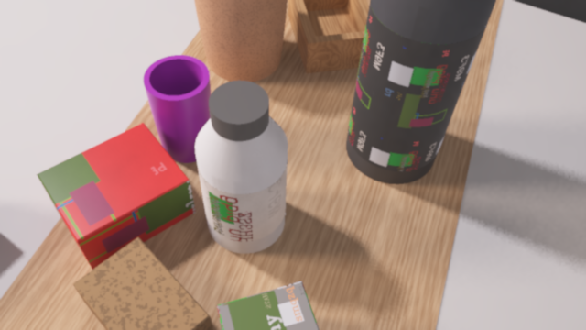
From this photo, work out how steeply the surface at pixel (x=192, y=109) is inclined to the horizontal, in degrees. 89°
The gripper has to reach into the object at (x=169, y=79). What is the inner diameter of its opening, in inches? 1.3 inches
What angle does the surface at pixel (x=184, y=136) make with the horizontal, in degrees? 88°
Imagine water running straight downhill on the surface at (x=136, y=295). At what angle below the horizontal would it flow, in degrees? 0°
